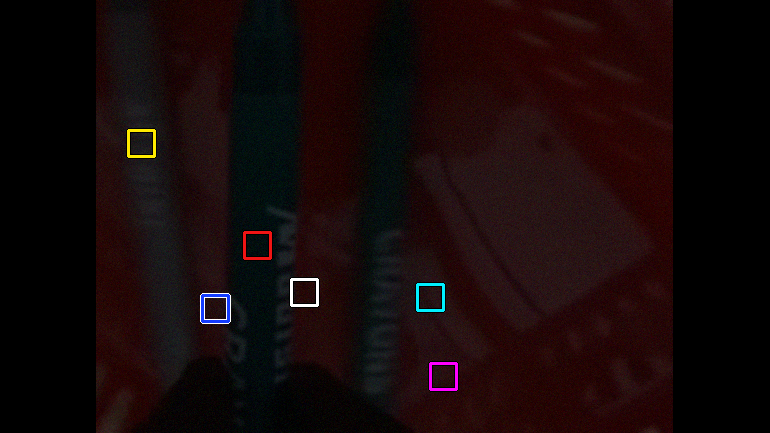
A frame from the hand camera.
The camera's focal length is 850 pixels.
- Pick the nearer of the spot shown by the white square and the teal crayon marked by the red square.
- The teal crayon marked by the red square.
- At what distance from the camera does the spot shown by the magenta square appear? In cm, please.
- 15.6 cm.
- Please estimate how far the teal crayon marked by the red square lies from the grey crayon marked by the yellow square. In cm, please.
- 4.8 cm.
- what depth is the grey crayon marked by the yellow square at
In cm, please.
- 13.1 cm.
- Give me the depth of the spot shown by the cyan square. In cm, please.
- 15.0 cm.
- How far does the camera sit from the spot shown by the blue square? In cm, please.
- 14.8 cm.
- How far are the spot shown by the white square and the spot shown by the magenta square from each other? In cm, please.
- 2.9 cm.
